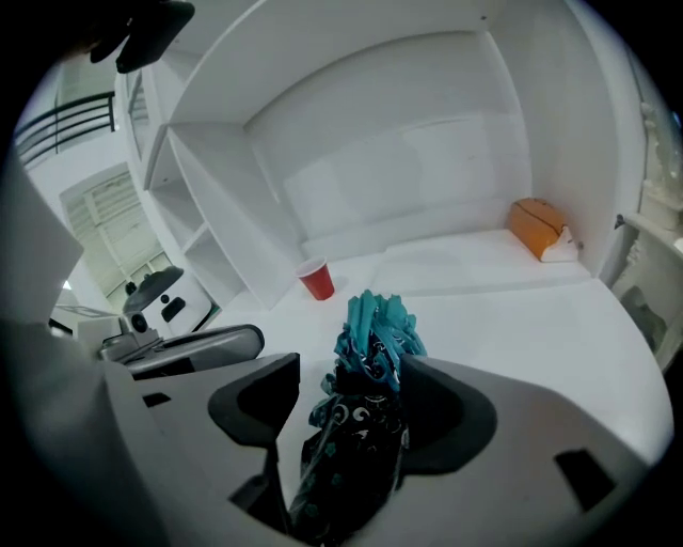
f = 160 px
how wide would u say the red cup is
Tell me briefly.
Probably around 0.06 m.
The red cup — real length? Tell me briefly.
It's 0.10 m long.
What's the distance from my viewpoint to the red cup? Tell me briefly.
Somewhere near 0.33 m.
